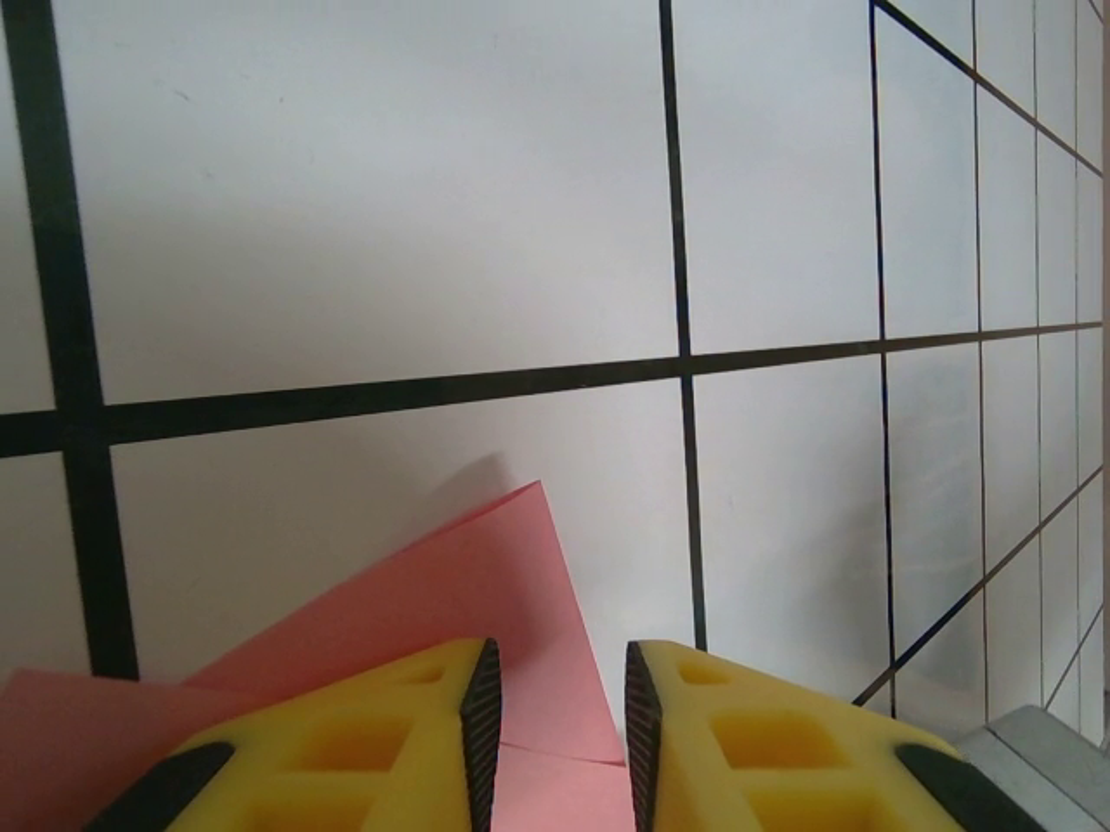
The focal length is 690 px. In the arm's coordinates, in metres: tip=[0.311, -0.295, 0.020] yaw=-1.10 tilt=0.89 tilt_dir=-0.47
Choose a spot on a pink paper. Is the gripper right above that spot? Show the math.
Pink paper: pixel (488, 576)
Spot straight below the gripper: (500, 648)
Offset right in the picture: about -0.002 m
Offset up in the picture: about 0.011 m
Picture right, in the arm's axes = (cos(yaw), sin(yaw)) = (cos(-1.10), sin(-1.10)) = (0.454, -0.891)
Picture up, in the arm's axes = (-sin(yaw), cos(yaw)) = (0.891, 0.454)
Move = offset right * picture right + offset up * picture up = -0.002 * (0.454, -0.891) + 0.011 * (0.891, 0.454) = (0.009, 0.007) m
Target = tip + move = (0.311, -0.295) + (0.009, 0.007) = (0.320, -0.288) m
Length of the move = sqrt(0.009^2 + 0.007^2) = 0.011 m
Lined up (within 0.02 m)? 0.011 < 0.02, so yes
